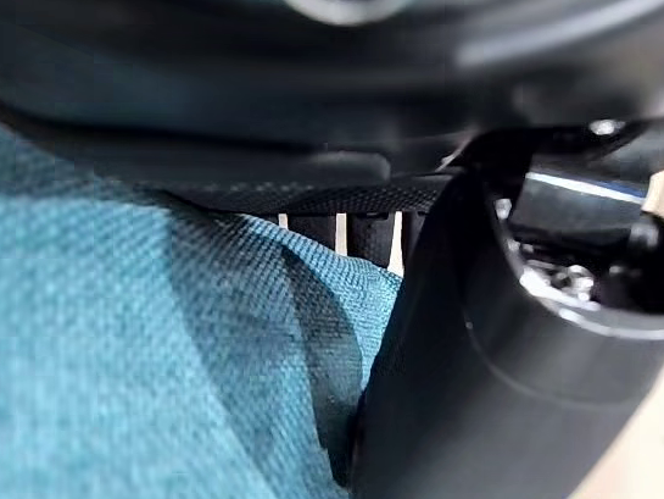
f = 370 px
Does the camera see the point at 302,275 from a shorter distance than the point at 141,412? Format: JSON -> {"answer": false}
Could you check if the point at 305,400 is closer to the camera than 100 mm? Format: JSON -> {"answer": true}
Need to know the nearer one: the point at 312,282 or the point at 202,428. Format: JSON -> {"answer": "point at 202,428"}
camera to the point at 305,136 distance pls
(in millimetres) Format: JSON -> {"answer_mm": 59}
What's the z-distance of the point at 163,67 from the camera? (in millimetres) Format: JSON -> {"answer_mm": 50}
